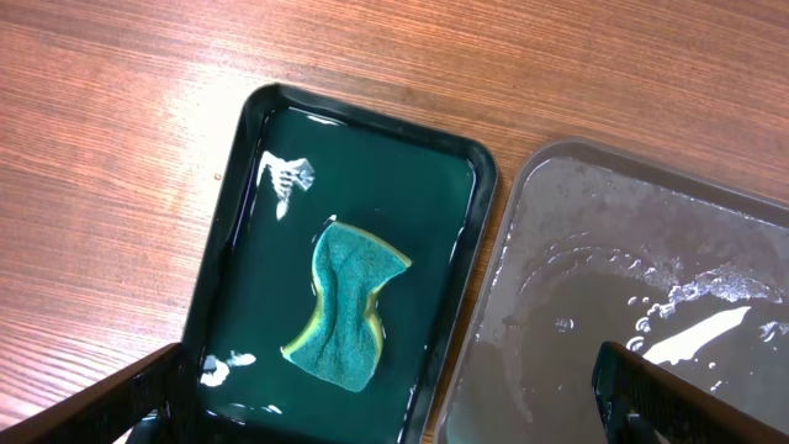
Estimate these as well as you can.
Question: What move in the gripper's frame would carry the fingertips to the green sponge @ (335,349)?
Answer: left 4.4 cm, then down 14.3 cm, then forward 15.5 cm

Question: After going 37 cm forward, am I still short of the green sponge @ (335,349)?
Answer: nope

